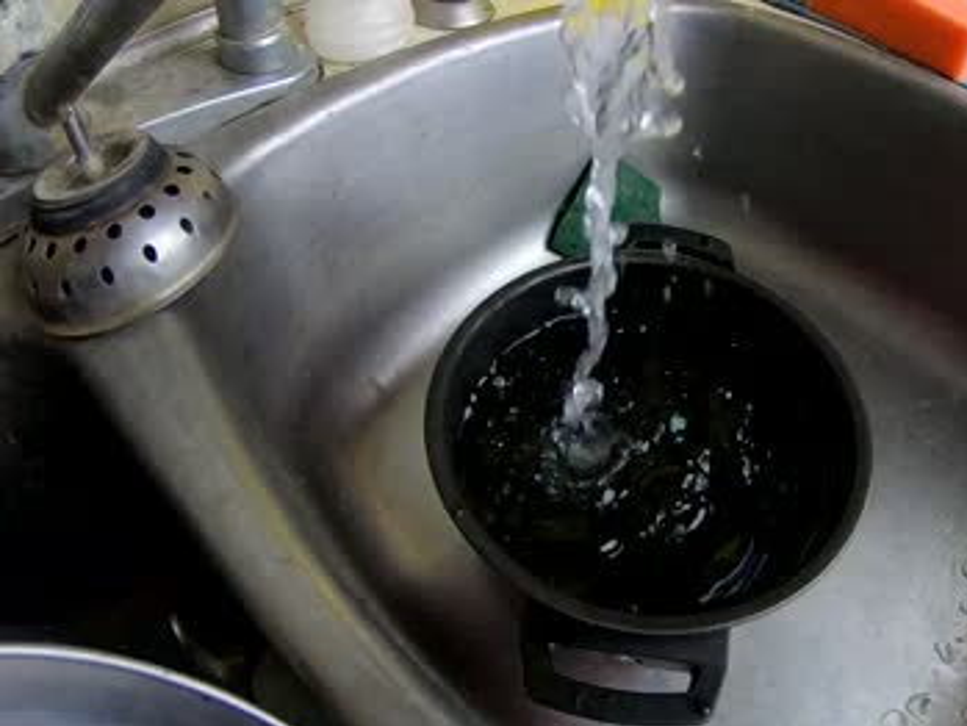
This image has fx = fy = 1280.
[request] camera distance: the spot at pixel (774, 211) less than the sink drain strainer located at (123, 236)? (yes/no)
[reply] no
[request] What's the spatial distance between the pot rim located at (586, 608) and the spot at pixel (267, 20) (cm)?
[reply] approx. 33.7 cm
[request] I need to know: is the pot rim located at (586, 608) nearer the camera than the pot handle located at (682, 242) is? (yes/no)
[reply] yes
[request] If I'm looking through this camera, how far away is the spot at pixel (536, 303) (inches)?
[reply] approx. 24.2 in
